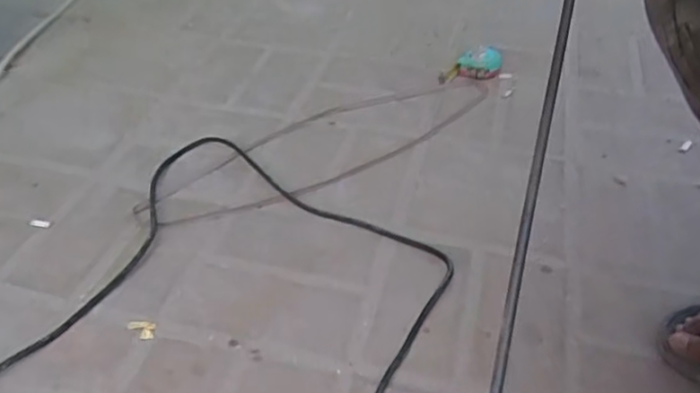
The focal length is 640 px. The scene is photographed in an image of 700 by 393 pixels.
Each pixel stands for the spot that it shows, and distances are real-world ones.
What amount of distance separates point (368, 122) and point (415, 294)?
1.150 feet

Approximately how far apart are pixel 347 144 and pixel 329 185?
0.103 metres

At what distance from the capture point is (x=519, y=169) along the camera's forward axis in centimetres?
87.7

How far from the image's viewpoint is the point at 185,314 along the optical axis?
68.0 centimetres

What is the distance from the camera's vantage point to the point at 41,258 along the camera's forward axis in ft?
2.461

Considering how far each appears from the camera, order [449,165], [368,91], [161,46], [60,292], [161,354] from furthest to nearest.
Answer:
[161,46] > [368,91] > [449,165] > [60,292] > [161,354]

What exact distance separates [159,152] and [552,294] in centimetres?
56.9

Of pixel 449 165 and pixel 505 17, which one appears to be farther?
pixel 505 17

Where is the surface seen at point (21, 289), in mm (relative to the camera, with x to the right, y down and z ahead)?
(-369, 104, 716)

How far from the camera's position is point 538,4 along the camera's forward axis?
4.042 feet

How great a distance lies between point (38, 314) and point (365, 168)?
43.2cm

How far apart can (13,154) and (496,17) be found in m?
0.860

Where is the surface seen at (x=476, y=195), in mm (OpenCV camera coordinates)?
(165, -2, 827)

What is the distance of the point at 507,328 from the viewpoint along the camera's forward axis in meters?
0.426

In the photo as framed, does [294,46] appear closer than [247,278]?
No

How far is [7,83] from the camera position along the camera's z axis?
1049 millimetres

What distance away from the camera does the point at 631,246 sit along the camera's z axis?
77.0 centimetres

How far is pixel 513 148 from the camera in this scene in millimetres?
909

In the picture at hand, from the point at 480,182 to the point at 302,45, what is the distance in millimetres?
483

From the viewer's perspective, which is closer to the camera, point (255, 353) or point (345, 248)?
point (255, 353)

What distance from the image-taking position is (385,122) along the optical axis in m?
0.960

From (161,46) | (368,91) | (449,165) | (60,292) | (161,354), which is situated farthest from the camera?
(161,46)

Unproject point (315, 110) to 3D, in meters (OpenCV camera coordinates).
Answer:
(-0.053, -0.132, 0.978)
